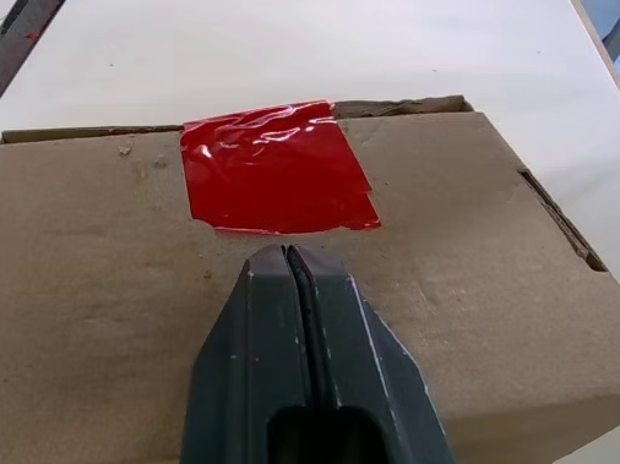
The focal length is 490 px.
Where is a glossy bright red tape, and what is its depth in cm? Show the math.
Pixel: (272, 169)
Edges: (188, 184), (358, 163)
Size in the image = √((358 − 188)² + (184 − 163)²) = 171 px
True size ≈ 4.5 cm
Distance from the camera = focal length × true size ÷ size in the image = 490 × 4.5 ÷ 171 = 12.9 cm
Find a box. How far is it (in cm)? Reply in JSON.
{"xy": [90, 288], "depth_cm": 10.2}
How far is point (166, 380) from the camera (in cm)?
8.7
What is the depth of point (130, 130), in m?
0.14
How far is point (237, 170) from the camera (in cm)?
12.5
